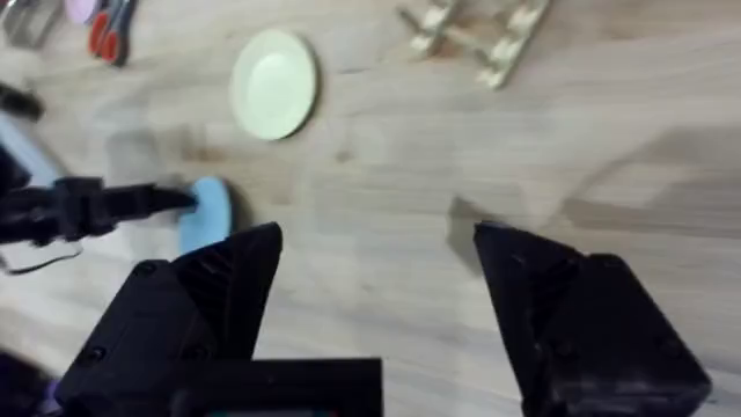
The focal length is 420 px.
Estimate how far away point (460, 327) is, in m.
0.366
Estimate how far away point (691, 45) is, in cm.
28.4
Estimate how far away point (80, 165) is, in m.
0.647
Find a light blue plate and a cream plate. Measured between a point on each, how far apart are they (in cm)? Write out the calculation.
Light blue plate: at (204, 225), depth: about 50.1 cm
Cream plate: at (273, 74), depth: about 45.2 cm
Difference across the image: about 18.9 cm
Depth difference = 50.1 - 45.2 = 4.9 cm
Distance = sqrt(difference across the image^2 + depth difference^2) = sqrt(18.9^2 + 4.9^2) = 19.5 cm
